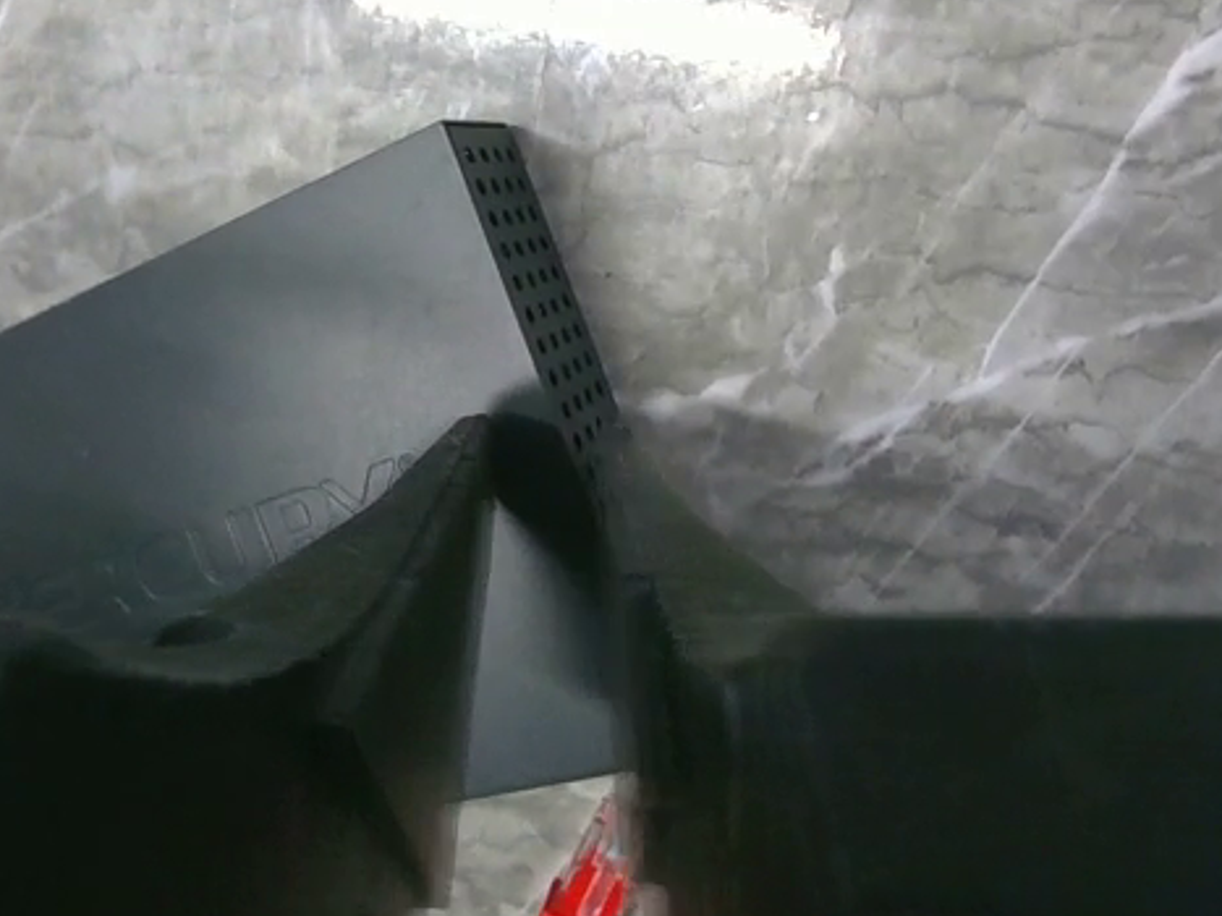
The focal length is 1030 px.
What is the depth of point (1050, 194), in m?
0.144
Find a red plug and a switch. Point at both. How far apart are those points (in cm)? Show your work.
Red plug: at (587, 904), depth ≈ 17.8 cm
Switch: at (168, 454), depth ≈ 16.7 cm
Difference in the image plane ≈ 10.5 cm
Depth difference = 17.8 - 16.7 = 1.1 cm
Total distance = sqrt(difference in the image plane^2 + depth difference^2) = sqrt(10.5^2 + 1.1^2) = 10.6 cm
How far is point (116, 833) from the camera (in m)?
0.048
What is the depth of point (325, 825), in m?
0.070
